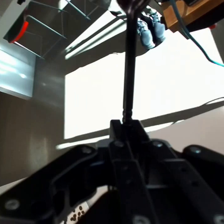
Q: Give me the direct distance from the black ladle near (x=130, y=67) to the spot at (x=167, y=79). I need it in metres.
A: 1.57 m
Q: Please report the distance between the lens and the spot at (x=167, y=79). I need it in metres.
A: 1.66 m
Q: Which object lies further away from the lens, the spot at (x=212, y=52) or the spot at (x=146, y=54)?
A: The spot at (x=146, y=54)
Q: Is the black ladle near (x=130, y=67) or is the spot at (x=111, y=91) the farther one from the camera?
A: The spot at (x=111, y=91)
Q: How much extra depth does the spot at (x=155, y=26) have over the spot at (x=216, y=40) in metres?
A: 0.31 m
